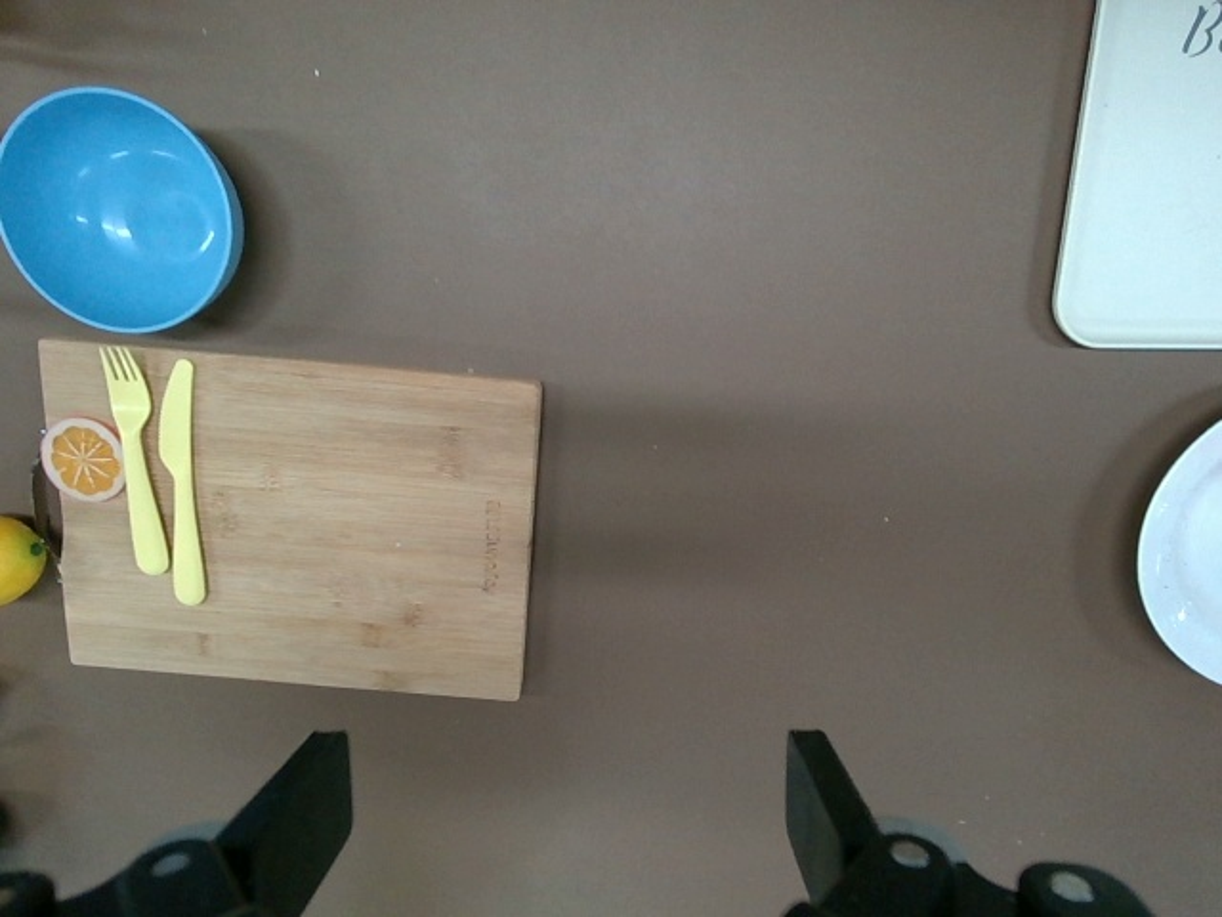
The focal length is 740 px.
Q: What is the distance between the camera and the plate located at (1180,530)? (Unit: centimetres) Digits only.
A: 52.8
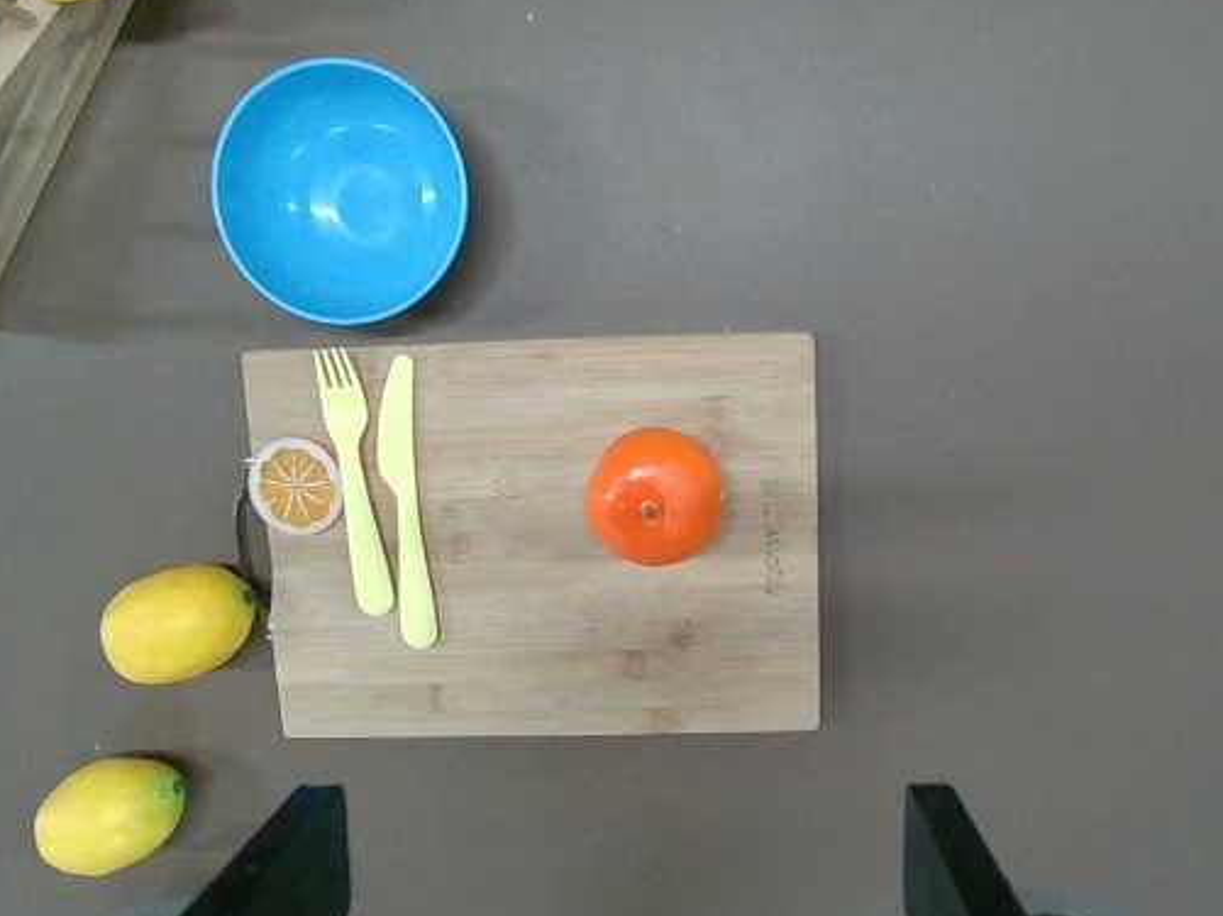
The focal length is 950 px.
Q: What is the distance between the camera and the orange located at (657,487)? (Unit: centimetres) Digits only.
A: 48.5
